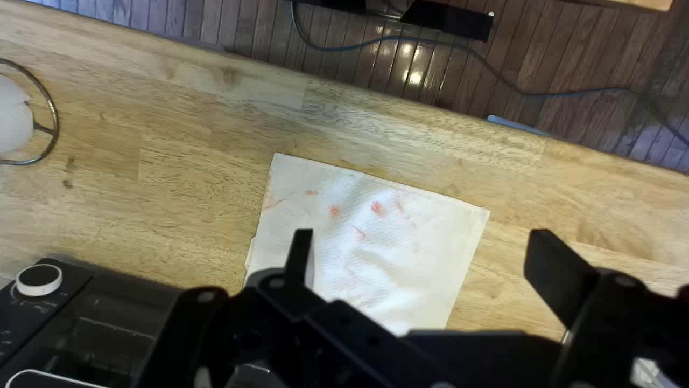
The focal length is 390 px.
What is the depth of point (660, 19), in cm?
122.5
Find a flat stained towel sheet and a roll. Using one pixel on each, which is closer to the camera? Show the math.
Flat stained towel sheet: pixel (377, 242), depth: about 49.8 cm
Roll: pixel (14, 116), depth: about 44.2 cm
Compare the depths: 44.2 < 49.8
Closer to the camera: roll
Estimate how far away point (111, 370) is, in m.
0.42
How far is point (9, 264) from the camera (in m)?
0.54
